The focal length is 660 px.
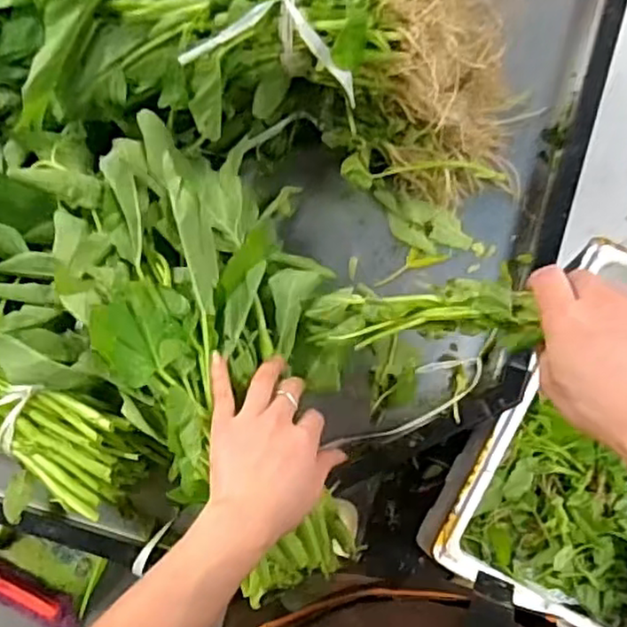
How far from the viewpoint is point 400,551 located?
1.314 meters

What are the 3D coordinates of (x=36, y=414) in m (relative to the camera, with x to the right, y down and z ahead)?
(-0.241, 0.091, 0.561)

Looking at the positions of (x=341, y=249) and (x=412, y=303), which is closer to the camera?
(x=412, y=303)

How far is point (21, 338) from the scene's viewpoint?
1.880ft

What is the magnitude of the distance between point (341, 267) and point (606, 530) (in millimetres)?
813

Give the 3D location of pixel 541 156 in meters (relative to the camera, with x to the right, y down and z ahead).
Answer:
(0.219, -0.143, 0.694)

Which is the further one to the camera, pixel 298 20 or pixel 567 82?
pixel 567 82

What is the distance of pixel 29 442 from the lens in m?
0.552

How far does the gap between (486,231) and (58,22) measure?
418mm

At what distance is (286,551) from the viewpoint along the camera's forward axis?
494 mm

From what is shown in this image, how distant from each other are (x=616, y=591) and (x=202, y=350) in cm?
101.1

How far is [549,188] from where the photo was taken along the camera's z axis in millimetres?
683

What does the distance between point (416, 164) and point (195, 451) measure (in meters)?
0.345

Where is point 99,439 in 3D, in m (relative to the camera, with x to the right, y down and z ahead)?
(-0.184, 0.111, 0.551)

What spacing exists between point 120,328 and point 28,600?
1.072 m

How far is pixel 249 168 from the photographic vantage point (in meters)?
0.692

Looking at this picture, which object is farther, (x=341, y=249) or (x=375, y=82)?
(x=341, y=249)

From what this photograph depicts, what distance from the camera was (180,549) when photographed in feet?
1.339

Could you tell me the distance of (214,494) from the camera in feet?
1.517

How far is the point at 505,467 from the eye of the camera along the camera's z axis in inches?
48.31

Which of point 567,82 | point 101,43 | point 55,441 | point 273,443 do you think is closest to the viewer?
point 273,443

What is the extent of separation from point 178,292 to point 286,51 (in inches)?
8.24

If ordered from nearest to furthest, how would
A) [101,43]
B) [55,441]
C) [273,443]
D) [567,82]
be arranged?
[273,443]
[55,441]
[101,43]
[567,82]
